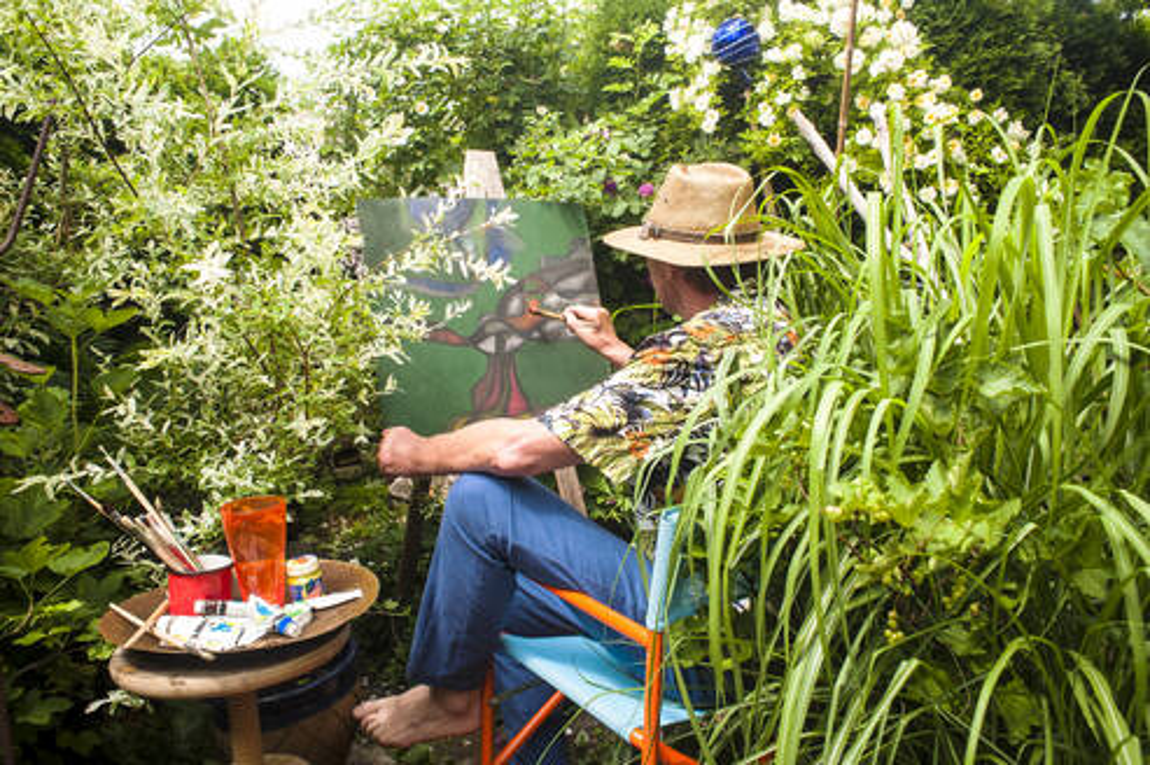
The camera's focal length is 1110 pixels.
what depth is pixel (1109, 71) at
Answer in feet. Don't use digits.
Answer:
Eleven feet
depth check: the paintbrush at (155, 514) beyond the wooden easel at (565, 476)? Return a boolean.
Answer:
False
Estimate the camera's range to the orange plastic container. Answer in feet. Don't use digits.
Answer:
Five feet
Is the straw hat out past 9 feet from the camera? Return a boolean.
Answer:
False
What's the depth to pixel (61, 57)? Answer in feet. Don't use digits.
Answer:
Five feet
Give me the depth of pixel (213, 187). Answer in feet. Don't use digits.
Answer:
Six feet
